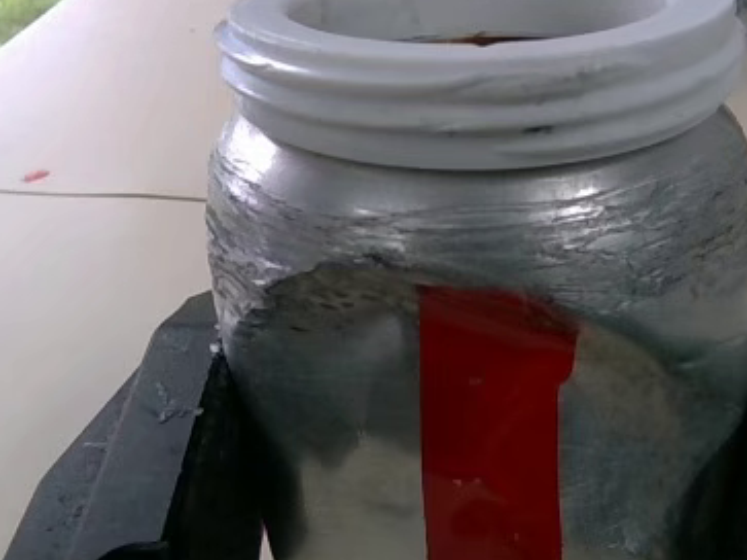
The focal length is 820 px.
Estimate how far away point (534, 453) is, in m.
0.06
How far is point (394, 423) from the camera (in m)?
0.06
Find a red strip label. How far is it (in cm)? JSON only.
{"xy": [494, 348], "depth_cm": 5.9}
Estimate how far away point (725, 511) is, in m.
0.07
